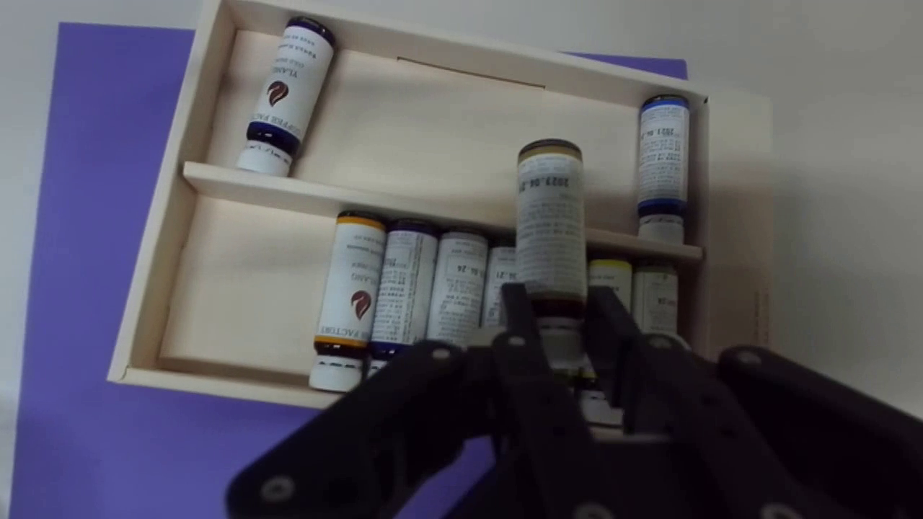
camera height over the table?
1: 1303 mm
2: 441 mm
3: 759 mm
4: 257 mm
4: 257 mm
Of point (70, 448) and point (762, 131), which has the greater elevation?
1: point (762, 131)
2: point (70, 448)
1: point (762, 131)
